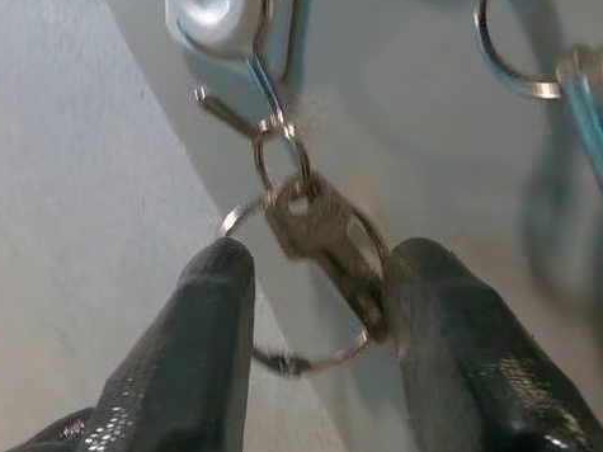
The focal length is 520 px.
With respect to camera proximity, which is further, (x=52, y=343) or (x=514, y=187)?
(x=52, y=343)

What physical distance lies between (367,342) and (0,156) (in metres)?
0.245

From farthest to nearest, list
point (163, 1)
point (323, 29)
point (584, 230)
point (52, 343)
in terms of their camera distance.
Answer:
point (52, 343)
point (163, 1)
point (323, 29)
point (584, 230)

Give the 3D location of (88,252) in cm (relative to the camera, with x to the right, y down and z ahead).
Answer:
(-9.9, 1.2, 23.6)

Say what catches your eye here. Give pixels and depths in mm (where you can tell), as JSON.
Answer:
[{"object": "silver key", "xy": [320, 230], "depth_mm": 118}, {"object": "key ring", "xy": [301, 365]}]

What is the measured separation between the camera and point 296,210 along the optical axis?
0.118m

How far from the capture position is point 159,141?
0.162m

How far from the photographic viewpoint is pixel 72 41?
0.177 meters

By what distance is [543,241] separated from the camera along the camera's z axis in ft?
0.301

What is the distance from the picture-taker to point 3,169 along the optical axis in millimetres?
280

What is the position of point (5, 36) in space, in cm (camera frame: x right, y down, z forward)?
(-12.3, -7.9, 21.1)

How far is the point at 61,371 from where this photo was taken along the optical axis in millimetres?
357

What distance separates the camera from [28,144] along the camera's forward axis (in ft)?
0.782

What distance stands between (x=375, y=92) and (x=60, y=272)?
23.2 cm

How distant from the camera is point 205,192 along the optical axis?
0.154 metres

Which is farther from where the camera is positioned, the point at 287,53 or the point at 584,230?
the point at 287,53

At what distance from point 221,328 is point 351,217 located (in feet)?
0.175
